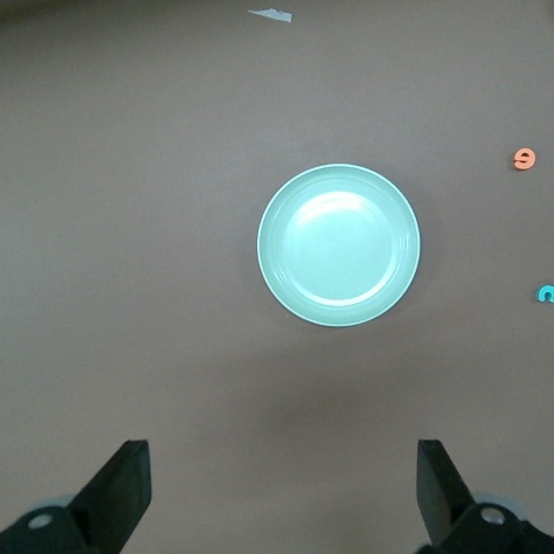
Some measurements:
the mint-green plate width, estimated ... 19.6cm.
